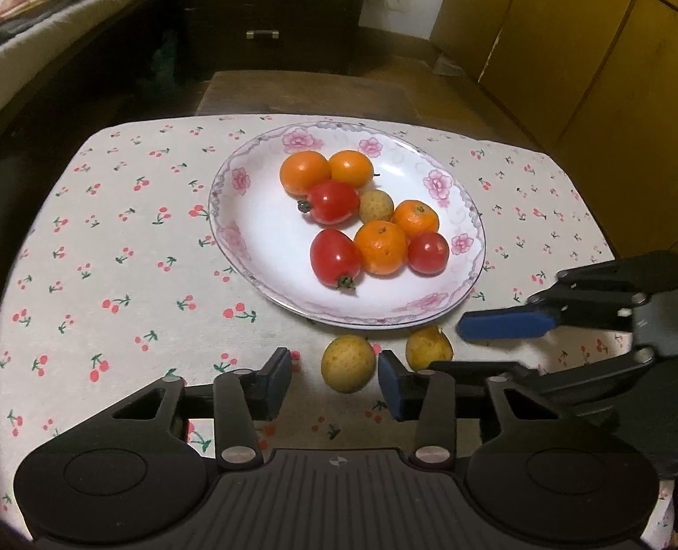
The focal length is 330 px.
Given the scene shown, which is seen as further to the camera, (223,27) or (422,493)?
(223,27)

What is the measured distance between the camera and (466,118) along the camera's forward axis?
97.8 centimetres

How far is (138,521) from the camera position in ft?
0.116

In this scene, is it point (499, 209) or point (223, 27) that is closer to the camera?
point (499, 209)

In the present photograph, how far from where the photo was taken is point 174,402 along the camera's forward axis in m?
0.077

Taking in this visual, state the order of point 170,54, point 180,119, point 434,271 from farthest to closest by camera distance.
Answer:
point 170,54 → point 180,119 → point 434,271

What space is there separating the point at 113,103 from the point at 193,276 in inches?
19.32

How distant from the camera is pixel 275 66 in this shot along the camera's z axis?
0.845 m

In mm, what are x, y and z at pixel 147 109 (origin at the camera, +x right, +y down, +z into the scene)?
(-478, -418, 645)

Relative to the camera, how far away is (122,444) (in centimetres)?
5.2

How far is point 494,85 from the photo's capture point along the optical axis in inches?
34.26

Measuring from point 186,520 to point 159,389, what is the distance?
0.176ft

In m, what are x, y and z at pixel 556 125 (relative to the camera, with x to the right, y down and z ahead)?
(0.586, -0.409, 0.680)

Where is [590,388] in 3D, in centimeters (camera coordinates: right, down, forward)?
(9.7, 4.3, 9.3)

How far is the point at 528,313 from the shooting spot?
0.498 ft

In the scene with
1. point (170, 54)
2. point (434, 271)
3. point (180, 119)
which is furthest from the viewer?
point (170, 54)

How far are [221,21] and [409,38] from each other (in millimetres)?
850

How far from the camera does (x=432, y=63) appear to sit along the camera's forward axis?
117.5 cm

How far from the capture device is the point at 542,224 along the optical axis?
291mm

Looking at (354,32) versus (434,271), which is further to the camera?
(354,32)

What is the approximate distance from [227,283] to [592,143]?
0.855 m

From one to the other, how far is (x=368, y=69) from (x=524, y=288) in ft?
3.697

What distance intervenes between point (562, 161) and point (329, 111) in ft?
2.300
